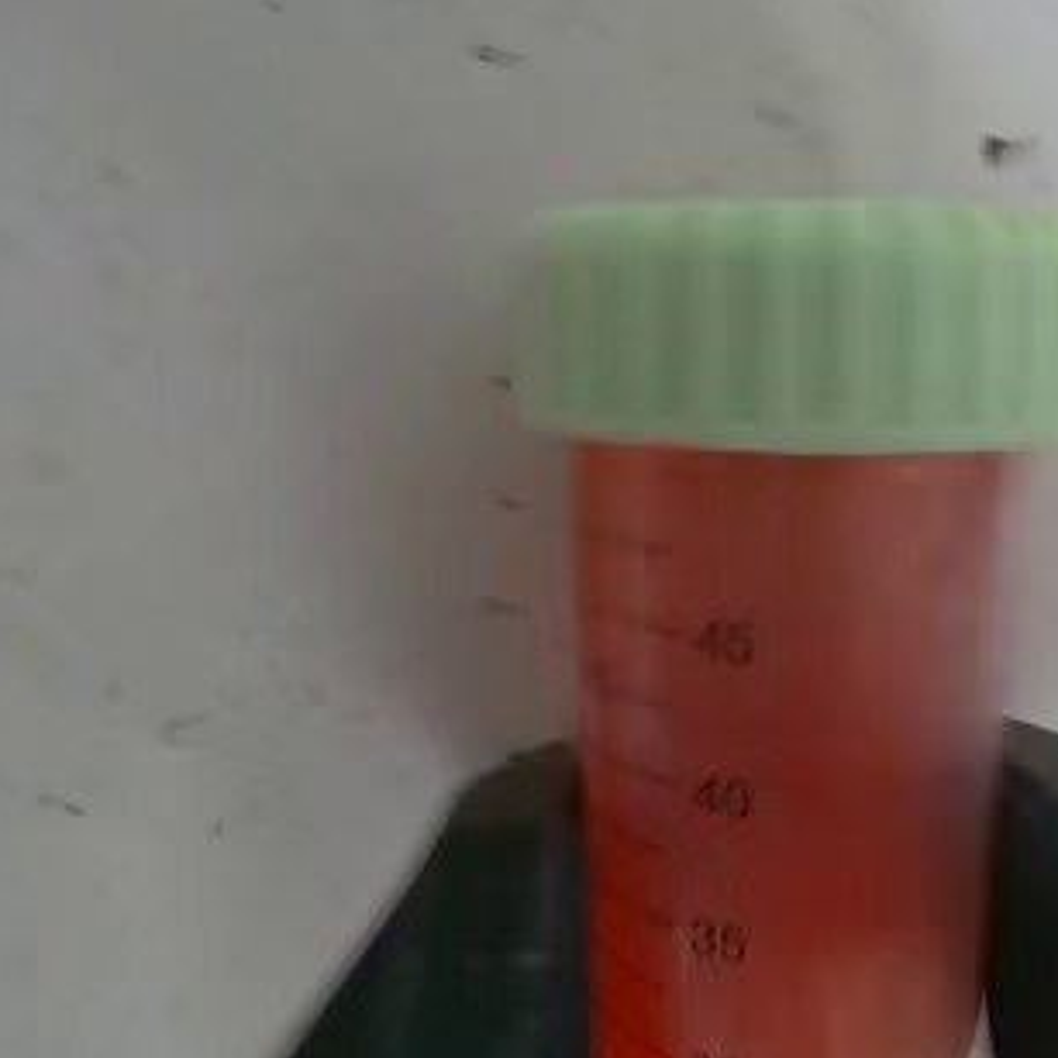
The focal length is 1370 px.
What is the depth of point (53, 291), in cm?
9.3
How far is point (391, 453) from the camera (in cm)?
9.8
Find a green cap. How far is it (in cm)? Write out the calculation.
Pixel: (718, 325)
Edges: (818, 201), (818, 453)
Size in pixels = 453 - 201 = 252 px
Actual size ~ 1.2 cm
Distance from the camera = focal length * actual size / size in pixels = 1370 * 1.2 / 252 = 6.5 cm
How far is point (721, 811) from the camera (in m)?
0.08
